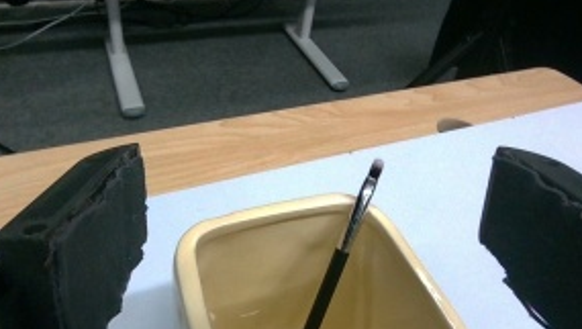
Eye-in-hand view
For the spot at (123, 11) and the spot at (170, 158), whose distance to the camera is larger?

The spot at (123, 11).

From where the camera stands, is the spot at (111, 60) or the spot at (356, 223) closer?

The spot at (356, 223).

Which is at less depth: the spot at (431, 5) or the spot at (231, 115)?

The spot at (231, 115).

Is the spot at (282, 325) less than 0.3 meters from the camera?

Yes.

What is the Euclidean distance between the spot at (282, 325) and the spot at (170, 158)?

Roughly 0.20 meters.

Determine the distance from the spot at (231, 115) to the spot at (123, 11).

Roughly 0.87 meters.

